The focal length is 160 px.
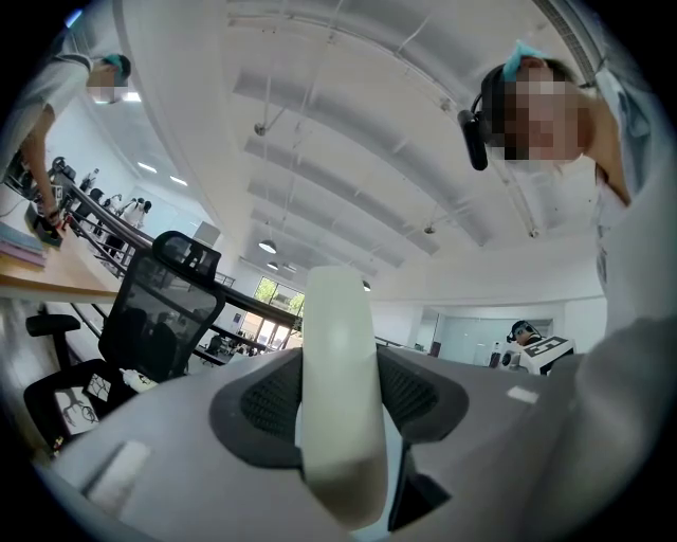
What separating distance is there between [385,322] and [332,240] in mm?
3134

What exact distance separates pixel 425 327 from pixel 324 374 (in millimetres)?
5795

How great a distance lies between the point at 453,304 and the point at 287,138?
4906mm

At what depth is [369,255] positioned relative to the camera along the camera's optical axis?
5.07m

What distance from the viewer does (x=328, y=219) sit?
179.90 inches

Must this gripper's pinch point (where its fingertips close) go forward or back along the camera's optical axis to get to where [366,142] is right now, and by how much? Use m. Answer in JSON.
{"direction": "forward", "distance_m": 1.920}

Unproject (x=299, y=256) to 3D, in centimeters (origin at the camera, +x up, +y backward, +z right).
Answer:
(50.6, -633.1, -154.9)

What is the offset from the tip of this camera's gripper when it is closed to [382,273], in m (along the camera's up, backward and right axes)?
(-0.105, -5.562, 1.580)

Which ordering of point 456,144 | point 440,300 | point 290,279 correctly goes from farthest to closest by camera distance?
1. point 290,279
2. point 440,300
3. point 456,144

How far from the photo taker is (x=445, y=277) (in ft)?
11.68

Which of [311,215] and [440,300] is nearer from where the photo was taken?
[440,300]

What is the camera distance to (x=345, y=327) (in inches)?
3.84

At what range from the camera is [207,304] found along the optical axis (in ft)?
1.85

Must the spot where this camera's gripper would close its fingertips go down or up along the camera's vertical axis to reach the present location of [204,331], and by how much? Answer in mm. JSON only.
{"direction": "down", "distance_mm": 207}

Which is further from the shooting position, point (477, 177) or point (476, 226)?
point (476, 226)

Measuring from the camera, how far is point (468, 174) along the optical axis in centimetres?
181.7

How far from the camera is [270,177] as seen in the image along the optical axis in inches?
141.37

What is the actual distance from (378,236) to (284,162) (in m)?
2.98

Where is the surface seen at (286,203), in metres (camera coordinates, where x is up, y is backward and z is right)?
(1.844, -4.208, -1.468)

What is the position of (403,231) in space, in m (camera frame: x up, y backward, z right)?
(0.929, -3.703, 1.589)

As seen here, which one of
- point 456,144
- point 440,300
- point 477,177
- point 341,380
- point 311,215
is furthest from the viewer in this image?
point 311,215

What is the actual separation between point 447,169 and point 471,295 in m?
2.53

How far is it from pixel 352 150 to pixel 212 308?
2946 millimetres

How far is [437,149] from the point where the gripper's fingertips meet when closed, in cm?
278.5

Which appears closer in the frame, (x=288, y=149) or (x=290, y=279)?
(x=288, y=149)

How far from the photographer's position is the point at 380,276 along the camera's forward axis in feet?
19.02

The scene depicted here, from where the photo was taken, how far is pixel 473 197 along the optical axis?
2.10 m
